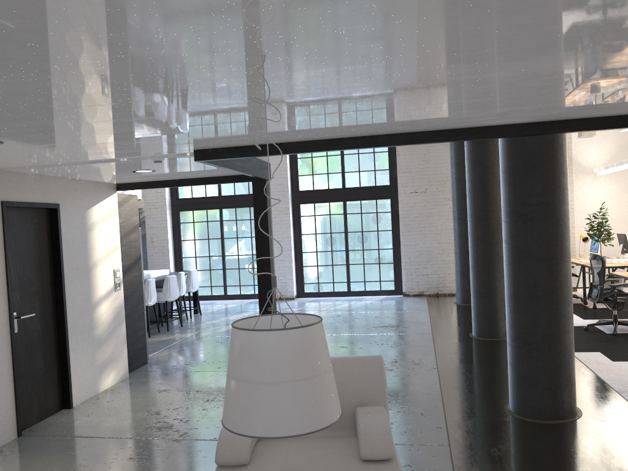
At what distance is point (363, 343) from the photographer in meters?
7.57

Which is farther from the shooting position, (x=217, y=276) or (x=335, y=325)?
(x=217, y=276)

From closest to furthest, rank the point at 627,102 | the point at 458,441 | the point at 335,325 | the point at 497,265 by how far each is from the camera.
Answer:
the point at 627,102, the point at 458,441, the point at 497,265, the point at 335,325

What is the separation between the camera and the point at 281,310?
36.0ft

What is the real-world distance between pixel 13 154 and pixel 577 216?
35.2 feet

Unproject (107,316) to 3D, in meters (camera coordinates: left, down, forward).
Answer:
(2.30, 0.81, 6.05)

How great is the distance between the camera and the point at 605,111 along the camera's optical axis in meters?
3.38

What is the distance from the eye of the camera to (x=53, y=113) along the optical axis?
104 inches

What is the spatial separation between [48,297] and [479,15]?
482cm

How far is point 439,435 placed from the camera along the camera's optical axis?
13.8 ft

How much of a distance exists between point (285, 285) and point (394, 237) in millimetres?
2735

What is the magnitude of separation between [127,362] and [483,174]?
516cm

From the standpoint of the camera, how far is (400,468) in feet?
9.32

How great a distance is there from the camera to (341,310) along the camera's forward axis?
1065 centimetres

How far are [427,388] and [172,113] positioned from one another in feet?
12.6

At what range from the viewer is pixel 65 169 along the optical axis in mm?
4821

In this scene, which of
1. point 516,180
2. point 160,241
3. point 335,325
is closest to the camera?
point 516,180

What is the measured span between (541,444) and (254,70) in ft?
11.1

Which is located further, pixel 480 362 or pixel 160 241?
pixel 160 241

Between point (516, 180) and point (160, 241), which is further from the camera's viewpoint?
point (160, 241)

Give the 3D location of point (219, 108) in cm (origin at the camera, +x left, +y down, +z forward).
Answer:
(47, -68, 273)

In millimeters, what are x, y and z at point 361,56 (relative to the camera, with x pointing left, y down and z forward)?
(-175, -690, 2004)

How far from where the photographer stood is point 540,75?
2404mm
